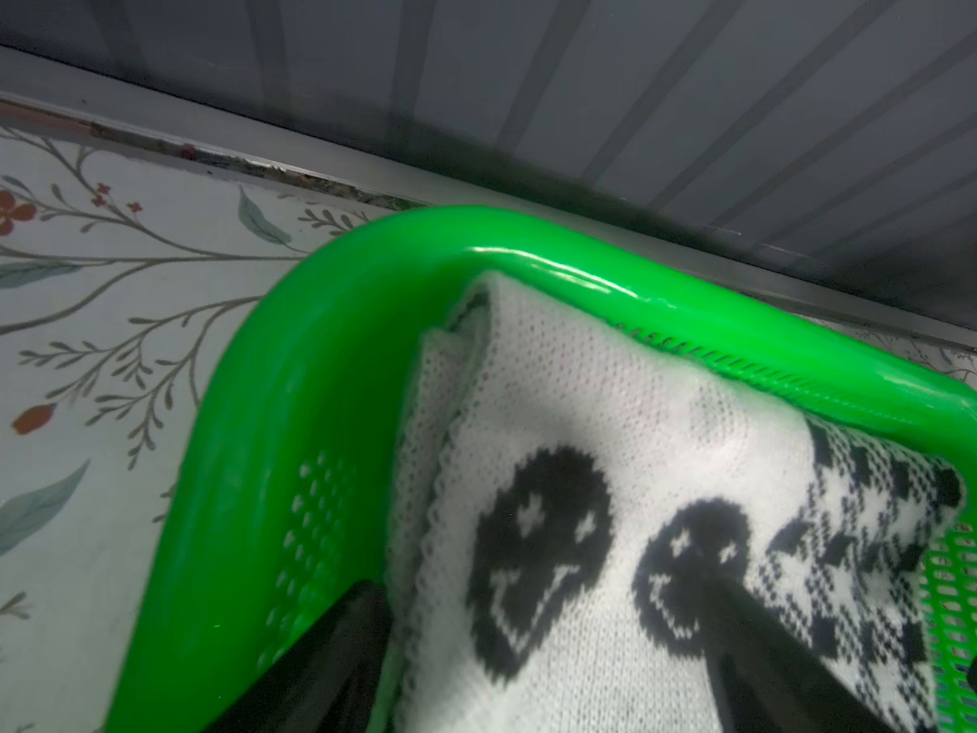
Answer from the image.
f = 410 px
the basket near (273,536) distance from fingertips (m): 0.06
